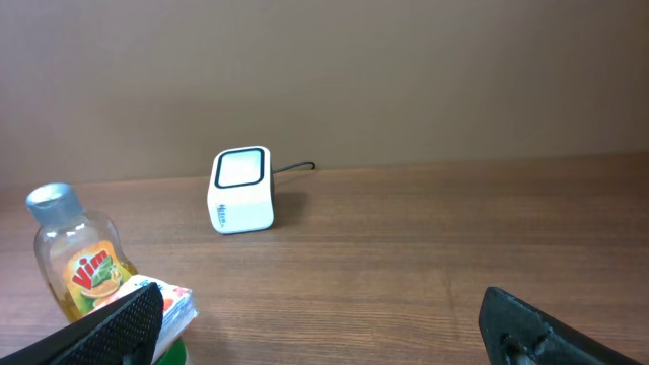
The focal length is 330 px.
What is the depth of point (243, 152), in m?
0.515
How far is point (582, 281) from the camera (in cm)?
32.2
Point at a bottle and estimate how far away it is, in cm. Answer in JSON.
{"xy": [86, 268], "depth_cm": 27.7}
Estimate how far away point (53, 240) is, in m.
0.268
